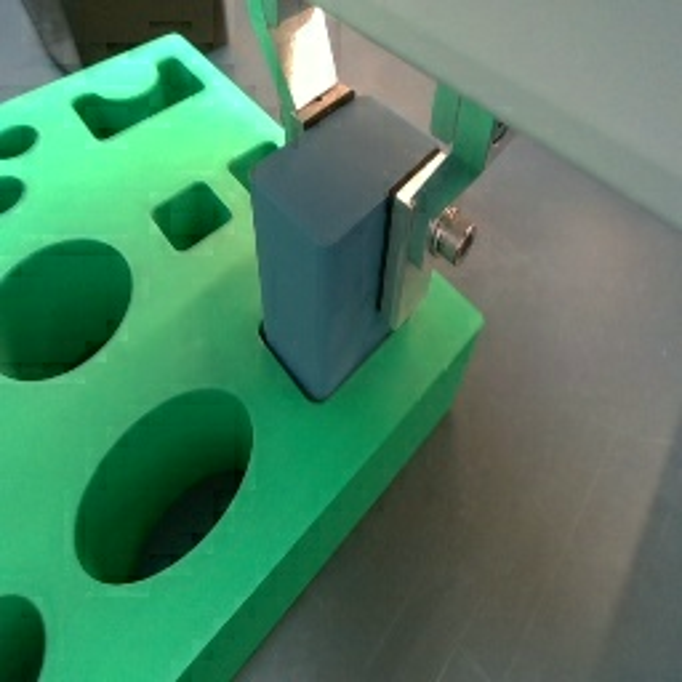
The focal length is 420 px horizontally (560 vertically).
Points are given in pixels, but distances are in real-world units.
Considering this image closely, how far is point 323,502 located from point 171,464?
0.221 feet

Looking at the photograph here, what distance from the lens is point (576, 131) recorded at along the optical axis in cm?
6.1

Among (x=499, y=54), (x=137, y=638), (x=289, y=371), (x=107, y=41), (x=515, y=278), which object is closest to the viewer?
(x=499, y=54)

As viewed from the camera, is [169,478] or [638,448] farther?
[638,448]

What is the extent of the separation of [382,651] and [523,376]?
0.121m

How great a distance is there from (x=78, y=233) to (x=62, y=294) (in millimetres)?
24

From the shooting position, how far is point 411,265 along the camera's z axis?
0.121 meters

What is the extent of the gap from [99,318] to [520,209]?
9.87 inches

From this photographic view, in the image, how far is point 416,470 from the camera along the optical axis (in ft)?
0.604

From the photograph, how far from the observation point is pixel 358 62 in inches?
13.68

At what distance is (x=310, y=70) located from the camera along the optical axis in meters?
0.122

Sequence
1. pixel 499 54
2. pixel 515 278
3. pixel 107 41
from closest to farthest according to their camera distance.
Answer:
1. pixel 499 54
2. pixel 515 278
3. pixel 107 41

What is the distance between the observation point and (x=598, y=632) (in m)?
0.157

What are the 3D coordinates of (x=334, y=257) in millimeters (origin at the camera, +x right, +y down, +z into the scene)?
(0, -16, 106)

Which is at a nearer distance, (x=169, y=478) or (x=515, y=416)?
(x=169, y=478)

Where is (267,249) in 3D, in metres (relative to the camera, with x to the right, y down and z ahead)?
(-0.019, -0.021, 0.121)

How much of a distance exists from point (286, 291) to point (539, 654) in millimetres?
136

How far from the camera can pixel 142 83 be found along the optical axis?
228mm

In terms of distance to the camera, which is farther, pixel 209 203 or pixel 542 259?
pixel 542 259

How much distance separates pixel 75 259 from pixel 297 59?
4.70 inches

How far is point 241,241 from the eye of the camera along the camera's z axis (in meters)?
0.175

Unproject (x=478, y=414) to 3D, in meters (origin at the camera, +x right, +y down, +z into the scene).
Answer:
(0.069, 0.025, 0.198)

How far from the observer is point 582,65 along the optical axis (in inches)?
2.25
